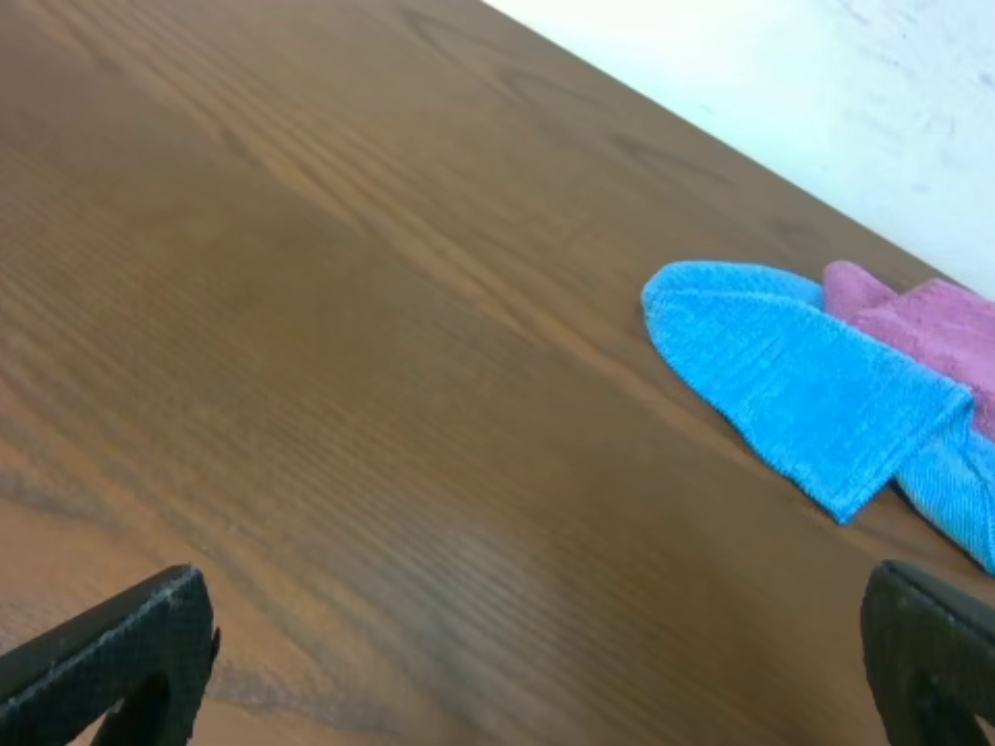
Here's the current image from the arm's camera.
Input: Where does the blue cloth at pixel x=848, y=415 sit, left or right, with respect to the gripper?
Output: From what I can see, right.
Input: What's the remaining forward stroke to the blue cloth at pixel x=848, y=415?
Output: About 230 millimeters.
